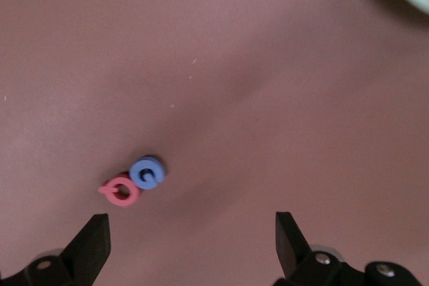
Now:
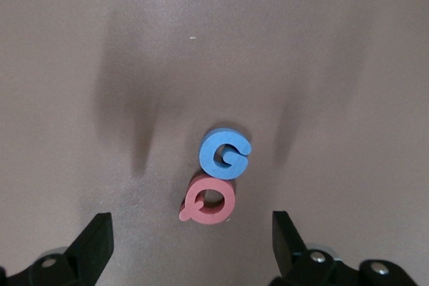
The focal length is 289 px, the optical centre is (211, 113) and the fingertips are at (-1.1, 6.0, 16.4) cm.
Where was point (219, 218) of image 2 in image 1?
[120, 204]
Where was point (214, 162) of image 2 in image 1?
[138, 174]
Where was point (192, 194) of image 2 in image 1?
[114, 182]
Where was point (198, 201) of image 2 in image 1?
[115, 187]
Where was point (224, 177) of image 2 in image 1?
[137, 185]
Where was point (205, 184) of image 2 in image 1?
[125, 181]
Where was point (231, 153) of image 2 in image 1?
[149, 176]
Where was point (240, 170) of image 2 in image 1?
[149, 187]
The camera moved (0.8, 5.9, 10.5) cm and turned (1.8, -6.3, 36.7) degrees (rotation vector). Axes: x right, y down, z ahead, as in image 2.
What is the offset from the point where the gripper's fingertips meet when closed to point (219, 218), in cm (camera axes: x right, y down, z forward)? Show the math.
Same point in image 1: (120, 204)
Lens distortion: small
Corrected for the turn = (120, 204) rotated by (-1.8, 6.3, -36.7) degrees = (225, 239)
Parallax in y = 239 - 218 = 21 px
Pixels from centre = 239 - 113 = 126 px
Depth = (focal length * move down - pixels from centre * move ahead) / parallax = (289 * 5.9 - 126 * 10.5) / 21 = (1705.1 - 1323) / 21 = 382.1 / 21 = 18.2 cm
Right of the camera = (x - centre x) * depth / focal length = (219 - 211) * 18.2 / 289 = 0.5 cm
Down from the camera = (y - centre y) * depth / focal length = (218 - 113) * 18.2 / 289 = 6.6 cm
Offset = (right, down, depth) - fingertips = (0.5, 6.6, 18.2) - (-1.1, 6.0, 16.4) = (1.6, 0.6, 1.8) cm
Between the fingers? no
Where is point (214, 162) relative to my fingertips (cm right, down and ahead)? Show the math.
Same point in image 1: (138, 174)
Lens distortion: small
Corrected for the turn = (138, 174) rotated by (-1.8, 6.3, -36.7) degrees = (222, 204)
Parallax in y = 204 - 162 = 42 px
Pixels from centre = 204 - 113 = 91 px
Depth = (focal length * move down - pixels from centre * move ahead) / parallax = (289 * 5.9 - 91 * 10.5) / 42 = (1705.1 - 955.5) / 42 = 749.6 / 42 = 17.8 cm
Right of the camera = (x - centre x) * depth / focal length = (214 - 211) * 17.8 / 289 = 0.2 cm
Down from the camera = (y - centre y) * depth / focal length = (162 - 113) * 17.8 / 289 = 3.0 cm
Offset = (right, down, depth) - fingertips = (0.2, 3.0, 17.8) - (-1.1, 6.0, 16.4) = (1.3, -3.0, 1.4) cm
Between the fingers? no
